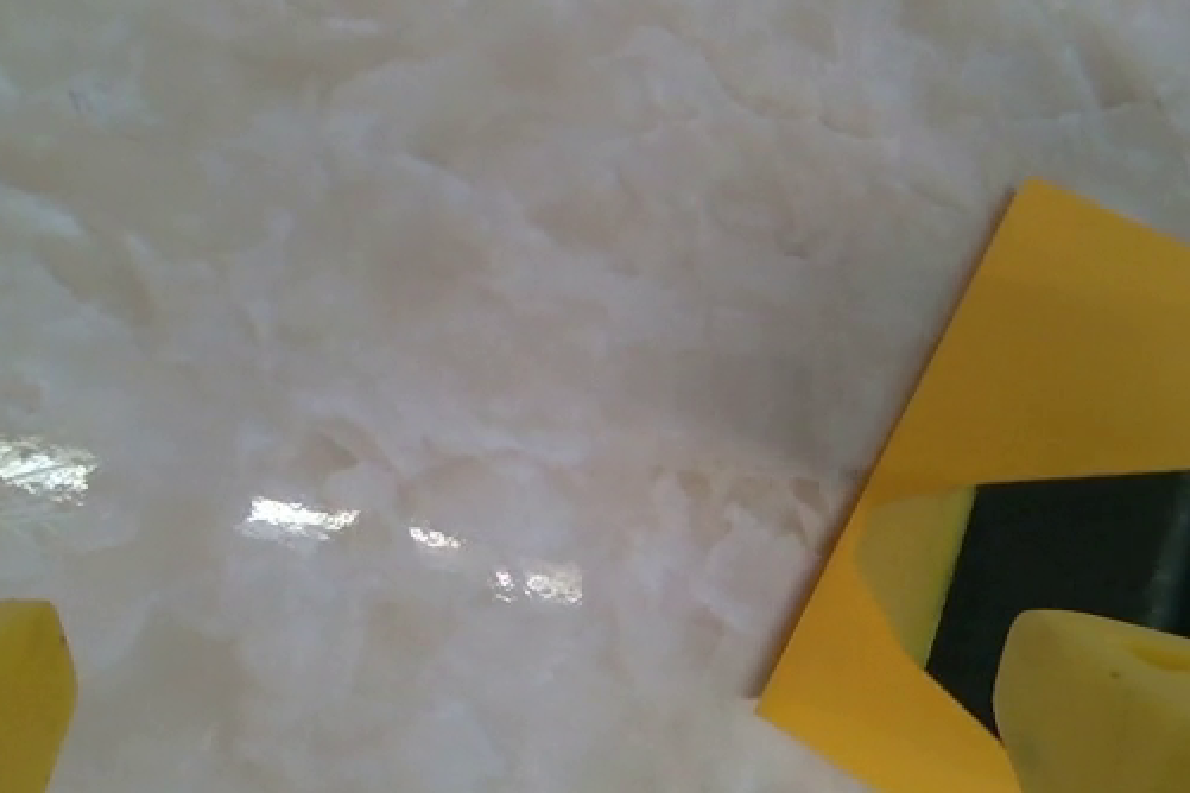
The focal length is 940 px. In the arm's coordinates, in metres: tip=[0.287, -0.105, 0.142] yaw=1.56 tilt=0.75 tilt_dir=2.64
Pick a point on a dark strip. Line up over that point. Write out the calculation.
Dark strip: pixel (1115, 554)
Where the gripper would land: (301, 562)
Error right in the image ≈ 0.114 m
Error up in the image ≈ 0.005 m
Image right, in the arm's axes = (cos(yaw), sin(yaw)) = (cos(1.56), sin(1.56)) = (0.011, 1.000)
Image up, in the arm's axes = (-sin(yaw), cos(yaw)) = (-1.000, 0.011)
Move = error right · image right + error up · image up = 0.114 · (0.011, 1.000) + 0.005 · (-1.000, 0.011) = (-0.004, 0.114) m
New position = tip + move = (0.287, -0.105) + (-0.004, 0.114) = (0.283, 0.009) m
Length of the move = √((-0.004)² + 0.114²) = 0.114 m
Lined up already (within 0.02 m)? 0.114 ≥ 0.02, so no
